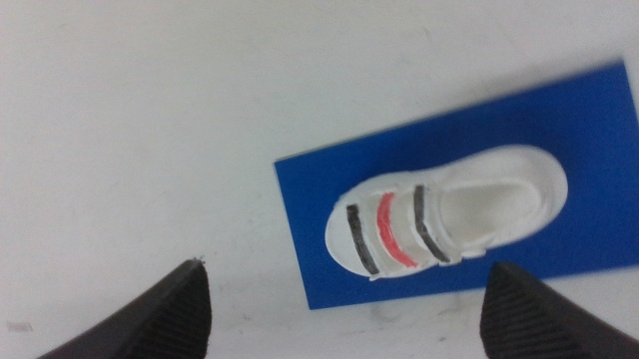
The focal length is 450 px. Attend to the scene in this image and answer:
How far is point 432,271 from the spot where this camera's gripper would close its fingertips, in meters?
0.152

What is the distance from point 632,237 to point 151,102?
29.9 centimetres

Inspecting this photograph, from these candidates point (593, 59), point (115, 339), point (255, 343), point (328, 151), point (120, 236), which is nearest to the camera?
point (115, 339)

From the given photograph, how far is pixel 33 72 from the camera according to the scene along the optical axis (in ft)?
1.163

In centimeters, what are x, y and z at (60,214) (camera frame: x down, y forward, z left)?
(2.6, 35.0, 19.5)

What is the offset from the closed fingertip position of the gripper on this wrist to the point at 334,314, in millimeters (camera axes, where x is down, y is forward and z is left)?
(50, 160, -6)

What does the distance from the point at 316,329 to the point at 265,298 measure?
1.52 inches

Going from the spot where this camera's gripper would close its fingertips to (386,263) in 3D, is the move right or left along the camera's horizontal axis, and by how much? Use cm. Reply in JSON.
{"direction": "right", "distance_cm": 3.2}

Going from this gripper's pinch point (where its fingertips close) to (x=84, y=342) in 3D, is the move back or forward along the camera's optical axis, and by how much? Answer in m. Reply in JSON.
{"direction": "back", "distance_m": 0.040}

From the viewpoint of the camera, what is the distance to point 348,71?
10.53 inches

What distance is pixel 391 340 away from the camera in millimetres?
267

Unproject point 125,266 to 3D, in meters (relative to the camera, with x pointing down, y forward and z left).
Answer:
(0.062, 0.331, 0.137)

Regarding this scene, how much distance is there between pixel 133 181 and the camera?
0.326 metres

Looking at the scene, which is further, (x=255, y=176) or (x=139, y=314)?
(x=255, y=176)

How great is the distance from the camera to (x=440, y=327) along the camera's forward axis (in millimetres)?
257

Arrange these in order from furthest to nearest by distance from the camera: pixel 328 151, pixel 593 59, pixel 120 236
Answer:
pixel 120 236 → pixel 328 151 → pixel 593 59

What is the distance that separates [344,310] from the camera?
0.276m

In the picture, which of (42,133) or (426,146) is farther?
(42,133)

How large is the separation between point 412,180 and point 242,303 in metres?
0.143

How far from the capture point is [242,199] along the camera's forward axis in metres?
0.297

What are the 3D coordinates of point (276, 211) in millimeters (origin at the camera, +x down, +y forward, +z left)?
(19, 289, 24)

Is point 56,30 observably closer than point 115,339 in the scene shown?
No

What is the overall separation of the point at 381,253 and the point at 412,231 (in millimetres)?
25

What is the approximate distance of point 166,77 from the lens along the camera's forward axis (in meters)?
0.312

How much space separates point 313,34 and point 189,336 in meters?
0.211

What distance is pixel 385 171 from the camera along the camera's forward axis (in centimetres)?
26.3

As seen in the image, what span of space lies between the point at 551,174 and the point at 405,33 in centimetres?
10.8
